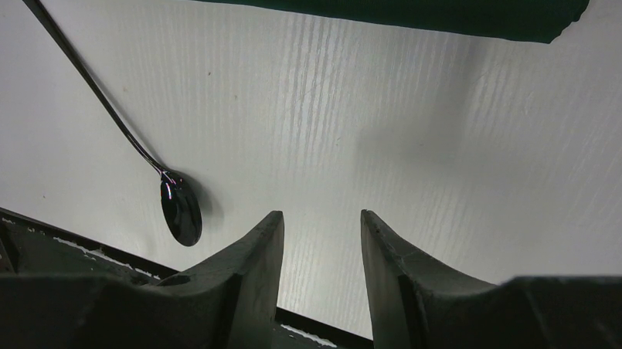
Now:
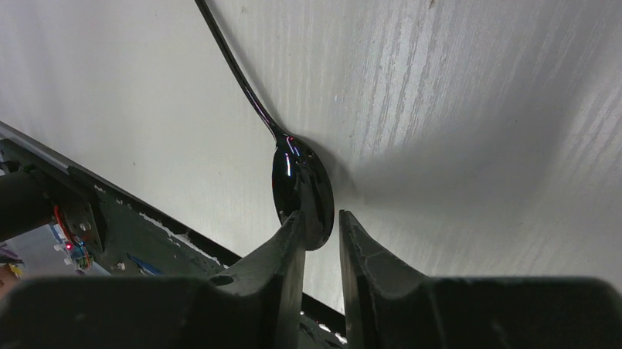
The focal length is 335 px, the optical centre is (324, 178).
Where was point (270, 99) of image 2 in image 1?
[152, 147]
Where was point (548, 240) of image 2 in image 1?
[321, 222]
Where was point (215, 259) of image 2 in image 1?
[128, 265]
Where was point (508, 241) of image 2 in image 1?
[304, 225]
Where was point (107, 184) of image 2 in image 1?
[16, 216]
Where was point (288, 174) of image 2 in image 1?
[170, 198]
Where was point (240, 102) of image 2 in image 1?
[131, 148]
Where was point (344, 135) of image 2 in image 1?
[204, 169]
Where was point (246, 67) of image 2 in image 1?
[132, 125]
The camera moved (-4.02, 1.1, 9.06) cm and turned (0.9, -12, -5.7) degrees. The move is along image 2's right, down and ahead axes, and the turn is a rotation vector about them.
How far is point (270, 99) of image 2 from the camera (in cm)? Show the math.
Match in image 1: (152, 147)
Lens distortion: small
Corrected for the turn = (152, 147) rotated by (-0.9, 12, 5.7) degrees = (236, 142)
Shift in y = 142 − 99 = 43 px
Pixels from centre = 142 − 178 = -36 px
Depth = (focal length × move down − pixels from centre × move ahead) / shift = (335 × 1.1 − (-36) × 9.06) / 43 = (368.5 − (-326.16)) / 43 = 694.66 / 43 = 16.2 cm
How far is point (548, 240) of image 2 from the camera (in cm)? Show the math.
Match in image 1: (321, 222)
Lens distortion: small
Corrected for the turn = (321, 222) rotated by (-0.9, 12, 5.7) degrees = (387, 231)
Shift in x = 387 − 548 = -161 px
Pixels from centre = 387 − 324 = 63 px
Depth = (focal length × move right − pixels from centre × move ahead) / shift = (335 × (-4.02) − 63 × 9.06) / (-161) = (-1346.7 − 570.78) / (-161) = -1917.48 / (-161) = 11.9 cm
